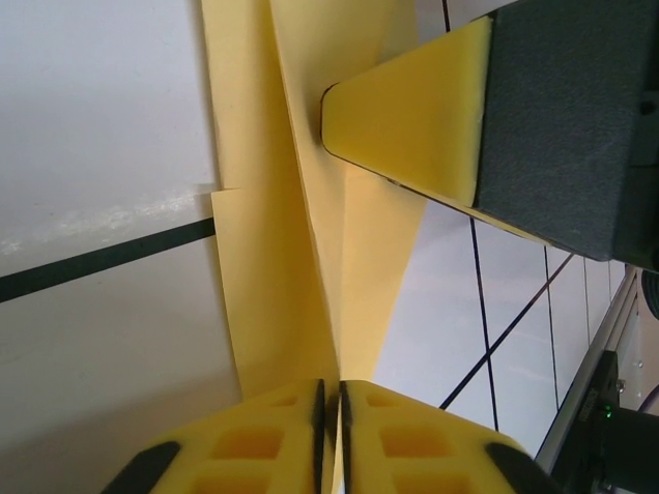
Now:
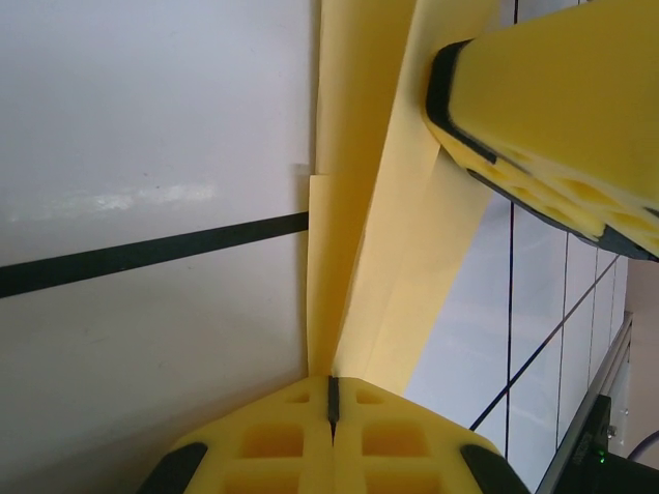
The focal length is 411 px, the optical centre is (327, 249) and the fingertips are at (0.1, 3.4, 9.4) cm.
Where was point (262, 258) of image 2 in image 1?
[179, 263]
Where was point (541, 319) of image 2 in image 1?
[523, 281]
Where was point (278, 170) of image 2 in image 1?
[179, 188]
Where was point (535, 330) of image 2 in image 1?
[515, 293]
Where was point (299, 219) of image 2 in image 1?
[206, 226]
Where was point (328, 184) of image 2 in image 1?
[239, 197]
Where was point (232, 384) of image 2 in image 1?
[163, 384]
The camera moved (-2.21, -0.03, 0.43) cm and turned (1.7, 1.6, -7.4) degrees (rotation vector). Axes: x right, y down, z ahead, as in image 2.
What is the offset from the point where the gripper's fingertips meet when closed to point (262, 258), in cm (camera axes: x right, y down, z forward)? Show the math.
Match in image 1: (179, 263)
Lens distortion: small
With the camera's turn undone = (179, 263) rotated by (-1.7, -1.6, 7.4) degrees = (164, 255)
Shift in x = 164 - 262 = -98 px
Pixels from centre = 164 - 327 = -163 px
Depth = (focal length × move right - pixels from centre × move ahead) / shift = (411 × (-2.21) - (-163) × 0.43) / (-98) = (-908.31 - (-70.09)) / (-98) = -838.22 / (-98) = 8.6 cm
Right of the camera = (x - centre x) × depth / focal length = (262 - 327) × 8.6 / 411 = -1.4 cm
Down from the camera = (y - centre y) × depth / focal length = (258 - 249) × 8.6 / 411 = 0.2 cm
Offset = (right, down, depth) - fingertips = (-1.4, 0.2, 8.6) - (0.1, 3.4, 9.4) = (-1.5, -3.2, -0.8) cm
Would closing now pinch that exact spot? no
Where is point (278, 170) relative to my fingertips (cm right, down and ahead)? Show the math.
Match in image 1: (179, 188)
Lens distortion: small
With the camera's turn undone = (179, 188) rotated by (-1.7, -1.6, 7.4) degrees = (175, 180)
Shift in x = 175 - 278 = -103 px
Pixels from centre = 175 - 327 = -152 px
Depth = (focal length × move right - pixels from centre × move ahead) / shift = (411 × (-2.21) - (-152) × 0.43) / (-103) = (-908.31 - (-65.36)) / (-103) = -842.95 / (-103) = 8.2 cm
Right of the camera = (x - centre x) × depth / focal length = (278 - 327) × 8.2 / 411 = -1.0 cm
Down from the camera = (y - centre y) × depth / focal length = (170 - 249) × 8.2 / 411 = -1.6 cm
Offset = (right, down, depth) - fingertips = (-1.0, -1.6, 8.2) - (0.1, 3.4, 9.4) = (-1.1, -5.0, -1.2) cm
Would closing now pinch that exact spot? no
